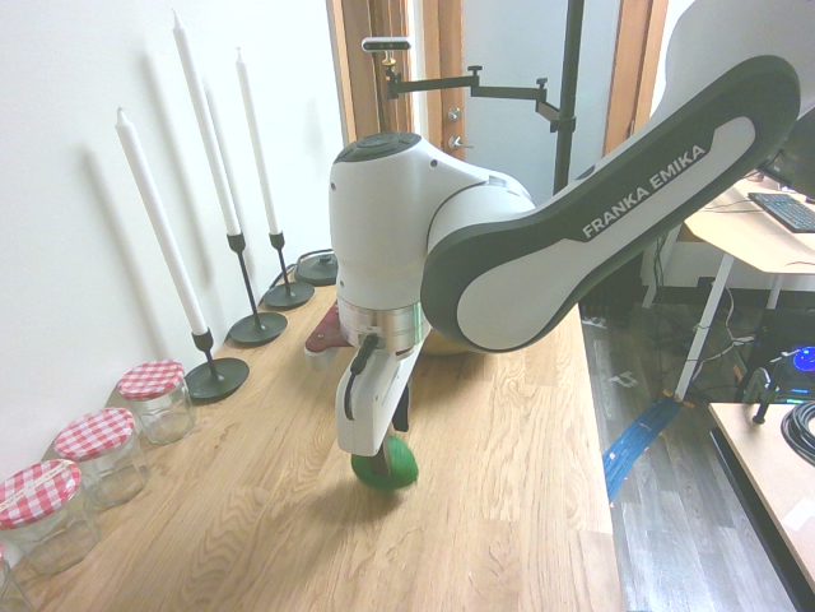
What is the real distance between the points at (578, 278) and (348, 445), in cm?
24.3
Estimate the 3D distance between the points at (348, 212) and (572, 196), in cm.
16.6
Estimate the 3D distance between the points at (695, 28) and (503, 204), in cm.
15.9
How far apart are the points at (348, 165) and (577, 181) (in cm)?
16.5
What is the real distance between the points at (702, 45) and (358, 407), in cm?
34.6
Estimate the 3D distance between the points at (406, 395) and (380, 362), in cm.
13.7
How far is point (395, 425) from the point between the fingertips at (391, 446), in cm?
2.7
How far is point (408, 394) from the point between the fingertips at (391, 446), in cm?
6.4
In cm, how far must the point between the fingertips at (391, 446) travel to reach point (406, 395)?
6.4
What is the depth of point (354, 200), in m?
0.38
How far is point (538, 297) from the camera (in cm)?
31.8
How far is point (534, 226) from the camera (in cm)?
30.9
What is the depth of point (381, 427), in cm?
44.7
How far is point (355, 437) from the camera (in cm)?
43.1
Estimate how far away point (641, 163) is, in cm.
29.3
